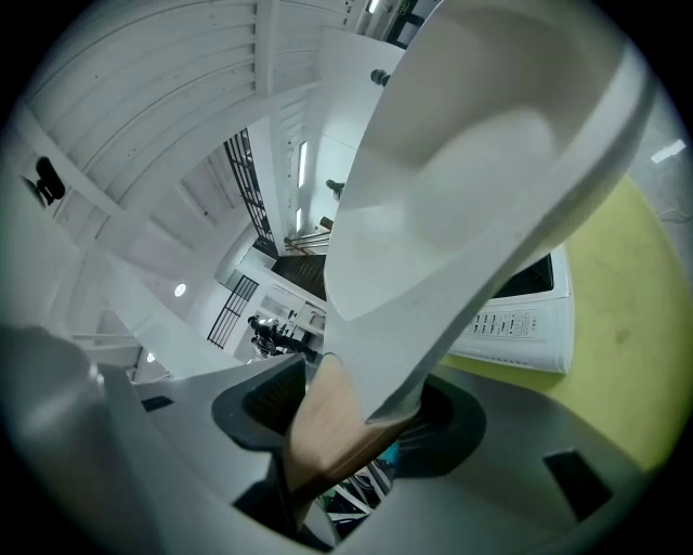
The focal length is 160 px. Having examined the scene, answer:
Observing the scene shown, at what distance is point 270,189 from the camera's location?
3.006m

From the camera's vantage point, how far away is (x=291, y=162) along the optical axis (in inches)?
123.80

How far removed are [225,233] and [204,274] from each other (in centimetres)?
203.4

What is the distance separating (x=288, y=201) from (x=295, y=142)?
1687 mm

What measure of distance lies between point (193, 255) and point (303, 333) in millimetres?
5721

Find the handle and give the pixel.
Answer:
(325,429)

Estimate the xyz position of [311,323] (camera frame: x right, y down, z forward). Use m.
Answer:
(-0.761, 1.051, 3.522)

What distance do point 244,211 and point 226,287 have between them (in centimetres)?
358.3

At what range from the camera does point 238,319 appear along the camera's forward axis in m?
5.781

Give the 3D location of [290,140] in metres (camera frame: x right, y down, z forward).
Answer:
(-1.091, -2.707, 2.624)

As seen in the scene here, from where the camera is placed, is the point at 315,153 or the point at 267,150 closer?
the point at 267,150

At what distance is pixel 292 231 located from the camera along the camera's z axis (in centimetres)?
555.9

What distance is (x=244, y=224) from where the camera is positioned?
6671 millimetres

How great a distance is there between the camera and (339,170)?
3.428 meters

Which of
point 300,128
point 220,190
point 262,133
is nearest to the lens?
point 262,133

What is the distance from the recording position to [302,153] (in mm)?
2725

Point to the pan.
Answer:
(486, 173)

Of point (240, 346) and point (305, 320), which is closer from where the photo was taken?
point (305, 320)

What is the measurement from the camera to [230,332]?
5540mm
